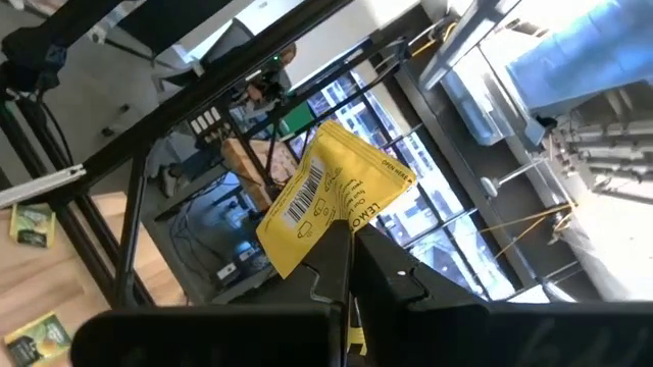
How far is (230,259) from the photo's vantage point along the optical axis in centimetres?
234.2

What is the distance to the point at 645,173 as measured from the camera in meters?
2.428

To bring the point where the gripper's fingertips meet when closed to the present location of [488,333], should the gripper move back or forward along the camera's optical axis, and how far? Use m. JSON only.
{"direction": "back", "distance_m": 0.072}

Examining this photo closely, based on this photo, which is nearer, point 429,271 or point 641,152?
point 429,271

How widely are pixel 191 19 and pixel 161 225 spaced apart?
2546 mm

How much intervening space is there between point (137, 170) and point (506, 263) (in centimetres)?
445.5

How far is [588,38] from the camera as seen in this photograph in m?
1.833

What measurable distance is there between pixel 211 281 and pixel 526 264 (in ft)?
12.549

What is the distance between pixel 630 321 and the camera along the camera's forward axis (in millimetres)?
35

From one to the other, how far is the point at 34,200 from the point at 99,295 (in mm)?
209

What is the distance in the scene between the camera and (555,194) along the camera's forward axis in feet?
12.842

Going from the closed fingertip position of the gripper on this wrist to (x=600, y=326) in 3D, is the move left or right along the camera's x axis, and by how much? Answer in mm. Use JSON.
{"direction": "right", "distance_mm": 19}

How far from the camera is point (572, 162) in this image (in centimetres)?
313.5

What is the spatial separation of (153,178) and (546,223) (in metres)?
4.336

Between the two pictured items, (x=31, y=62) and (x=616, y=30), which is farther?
(x=616, y=30)

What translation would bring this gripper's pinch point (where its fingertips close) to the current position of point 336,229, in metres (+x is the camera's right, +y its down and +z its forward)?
(-0.007, -0.005, -0.012)

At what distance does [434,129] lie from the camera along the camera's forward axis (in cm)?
409.8

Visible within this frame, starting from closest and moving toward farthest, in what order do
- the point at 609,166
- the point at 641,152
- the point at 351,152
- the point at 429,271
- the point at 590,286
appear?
the point at 429,271 < the point at 351,152 < the point at 641,152 < the point at 609,166 < the point at 590,286

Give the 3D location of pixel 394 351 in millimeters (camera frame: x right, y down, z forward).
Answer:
(15, 35, 68)

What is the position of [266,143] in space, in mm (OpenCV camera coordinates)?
(-344, -240, 2021)

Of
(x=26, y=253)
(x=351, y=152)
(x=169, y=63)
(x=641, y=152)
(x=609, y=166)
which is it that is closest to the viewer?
(x=351, y=152)

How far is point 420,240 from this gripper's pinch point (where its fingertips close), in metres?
4.163

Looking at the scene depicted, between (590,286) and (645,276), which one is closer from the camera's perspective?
(645,276)

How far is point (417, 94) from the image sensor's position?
4.087 m

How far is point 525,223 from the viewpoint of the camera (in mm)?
4079

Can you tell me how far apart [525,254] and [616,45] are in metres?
3.054

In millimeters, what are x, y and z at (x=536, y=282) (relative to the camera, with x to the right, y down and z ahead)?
(2620, 1234, 4065)
